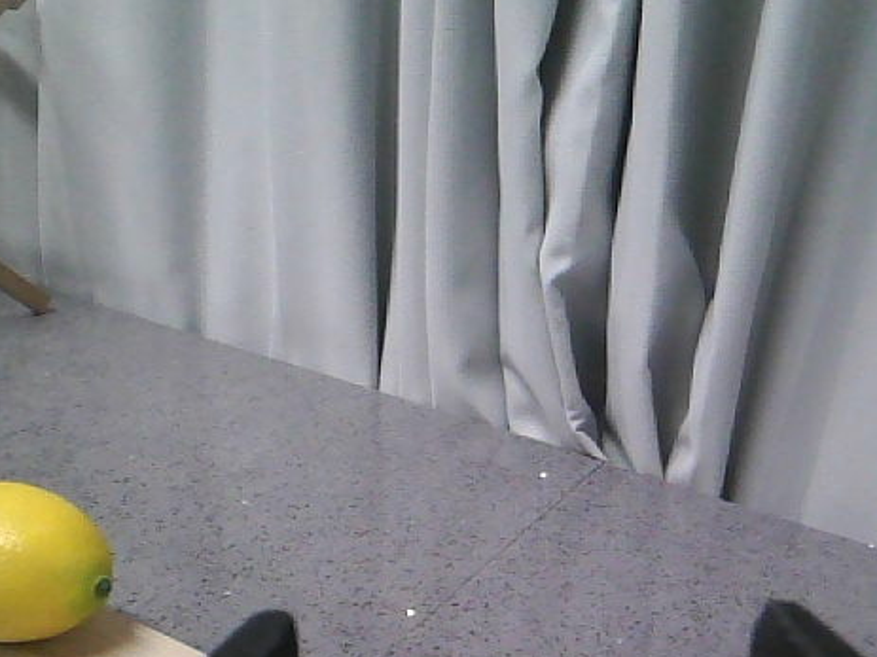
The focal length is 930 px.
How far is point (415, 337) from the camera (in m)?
0.702
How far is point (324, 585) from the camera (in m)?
0.485
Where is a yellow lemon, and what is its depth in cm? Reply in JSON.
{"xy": [19, 567], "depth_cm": 36.1}
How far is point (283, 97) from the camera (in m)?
0.686
